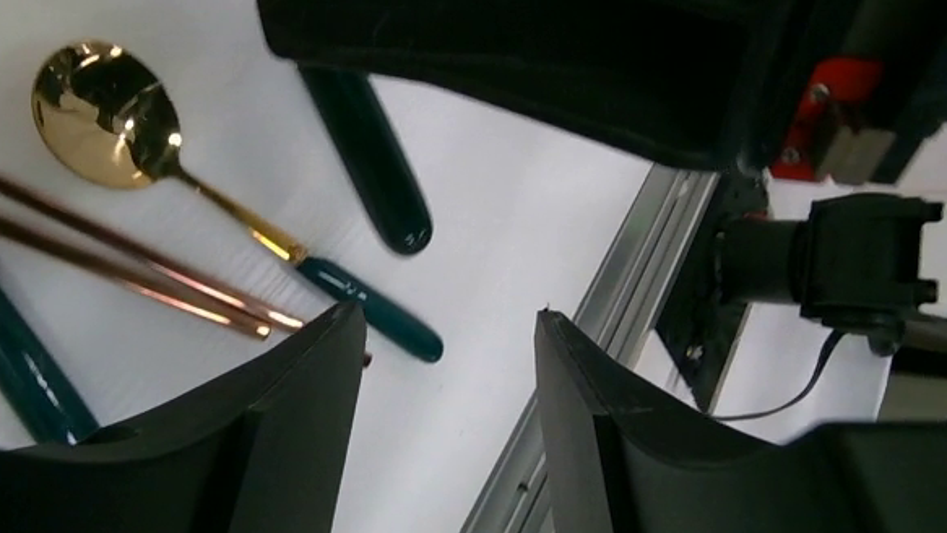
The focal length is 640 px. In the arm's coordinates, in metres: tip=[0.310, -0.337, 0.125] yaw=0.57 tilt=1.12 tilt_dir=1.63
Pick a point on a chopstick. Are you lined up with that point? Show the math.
Chopstick: at (211, 309)
Where the gripper would land if lowered vertically: (235, 298)
Gap right in the picture ~ -0.009 m
Gap up in the picture ~ -0.003 m
Picture right, in the arm's axes = (cos(yaw), sin(yaw)) = (cos(0.57), sin(0.57)) = (0.842, 0.540)
Picture up, in the arm's axes = (-sin(yaw), cos(yaw)) = (-0.540, 0.842)
Move = gap right * picture right + gap up * picture up = -0.009 * (0.842, 0.540) + (-0.003) * (-0.540, 0.842) = (-0.006, -0.007) m
New position = tip + move = (0.310, -0.337) + (-0.006, -0.007) = (0.304, -0.344) m
Length of the move = sqrt((-0.006)**2 + (-0.007)**2) = 0.009 m
Lined up (within 0.02 m)? 0.009 < 0.02, so yes
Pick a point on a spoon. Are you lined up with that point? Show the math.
Spoon: at (103, 109)
Where the gripper would land if lowered vertically: (235, 298)
Gap right in the picture ~ -0.049 m
Gap up in the picture ~ 0.057 m
Picture right, in the arm's axes = (cos(yaw), sin(yaw)) = (cos(0.57), sin(0.57)) = (0.842, 0.540)
Picture up, in the arm's axes = (-sin(yaw), cos(yaw)) = (-0.540, 0.842)
Move = gap right * picture right + gap up * picture up = -0.049 * (0.842, 0.540) + 0.057 * (-0.540, 0.842) = (-0.072, 0.022) m
New position = tip + move = (0.310, -0.337) + (-0.072, 0.022) = (0.238, -0.315) m
Length of the move = sqrt((-0.072)**2 + 0.022**2) = 0.075 m
Lined up (within 0.02 m)? 0.075 >= 0.02, so no
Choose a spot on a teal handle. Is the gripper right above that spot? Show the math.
Teal handle: at (384, 316)
Where the gripper would land if lowered vertically: (235, 298)
Gap right in the picture ~ 0.062 m
Gap up in the picture ~ -0.009 m
Picture right, in the arm's axes = (cos(yaw), sin(yaw)) = (cos(0.57), sin(0.57)) = (0.842, 0.540)
Picture up, in the arm's axes = (-sin(yaw), cos(yaw)) = (-0.540, 0.842)
Move = gap right * picture right + gap up * picture up = 0.062 * (0.842, 0.540) + (-0.009) * (-0.540, 0.842) = (0.057, 0.026) m
New position = tip + move = (0.310, -0.337) + (0.057, 0.026) = (0.367, -0.311) m
Length of the move = sqrt(0.057**2 + 0.026**2) = 0.063 m
Lined up (within 0.02 m)? 0.063 >= 0.02, so no
